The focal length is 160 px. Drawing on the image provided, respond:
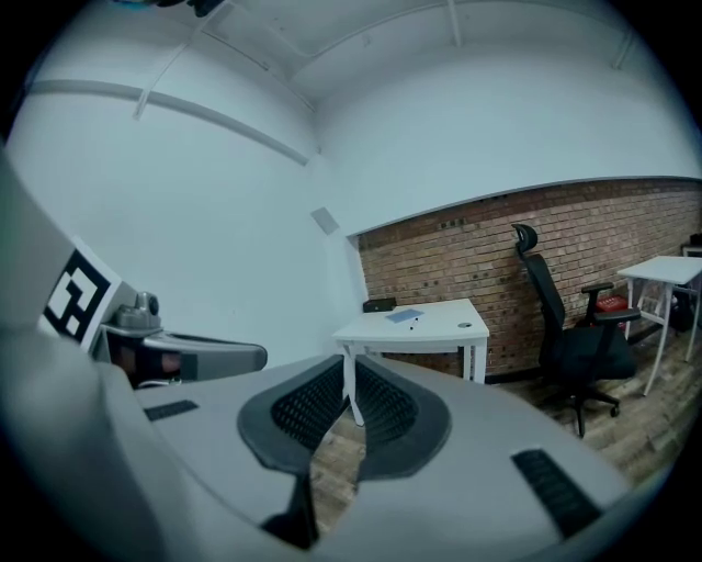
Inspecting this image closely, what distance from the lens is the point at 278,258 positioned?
0.961m

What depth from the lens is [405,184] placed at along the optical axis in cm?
109.1

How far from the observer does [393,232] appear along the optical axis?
4.359 ft

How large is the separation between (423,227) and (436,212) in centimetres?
15.1

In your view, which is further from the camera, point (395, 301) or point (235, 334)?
point (395, 301)

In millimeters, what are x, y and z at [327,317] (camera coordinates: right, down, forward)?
(-174, 314, 1234)

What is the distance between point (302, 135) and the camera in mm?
1230

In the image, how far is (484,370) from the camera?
1.915ft

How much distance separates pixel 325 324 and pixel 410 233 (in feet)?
3.189

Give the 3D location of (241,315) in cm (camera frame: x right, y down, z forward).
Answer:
(-53.1, 19.1, 71.8)

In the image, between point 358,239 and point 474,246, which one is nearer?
point 474,246

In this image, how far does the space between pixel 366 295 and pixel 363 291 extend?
0.058 metres

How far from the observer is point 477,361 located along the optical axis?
0.600 m

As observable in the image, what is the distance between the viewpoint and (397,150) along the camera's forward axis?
107.6 centimetres

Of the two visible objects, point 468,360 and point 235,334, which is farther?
point 468,360

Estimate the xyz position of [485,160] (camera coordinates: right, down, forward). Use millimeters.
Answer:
(908, -778, 792)

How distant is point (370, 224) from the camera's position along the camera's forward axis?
1.262 m

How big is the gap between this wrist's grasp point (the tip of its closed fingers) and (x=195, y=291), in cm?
79.3

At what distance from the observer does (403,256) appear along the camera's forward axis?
1.306m

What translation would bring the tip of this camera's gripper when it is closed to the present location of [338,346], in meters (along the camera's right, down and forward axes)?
(-0.068, 0.387, 0.890)

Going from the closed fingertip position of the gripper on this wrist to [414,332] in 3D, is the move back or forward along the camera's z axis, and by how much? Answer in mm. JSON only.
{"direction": "forward", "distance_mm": 656}

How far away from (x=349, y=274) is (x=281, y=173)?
93.9 centimetres

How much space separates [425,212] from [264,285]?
114.3cm

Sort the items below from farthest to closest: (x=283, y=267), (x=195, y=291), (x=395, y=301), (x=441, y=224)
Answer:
(x=395, y=301), (x=441, y=224), (x=283, y=267), (x=195, y=291)

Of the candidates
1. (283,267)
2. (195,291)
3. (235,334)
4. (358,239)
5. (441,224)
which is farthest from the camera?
(358,239)

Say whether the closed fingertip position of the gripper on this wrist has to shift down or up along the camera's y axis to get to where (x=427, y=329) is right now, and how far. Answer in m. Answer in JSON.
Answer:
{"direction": "down", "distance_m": 0.209}

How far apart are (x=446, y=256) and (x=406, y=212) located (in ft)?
1.464
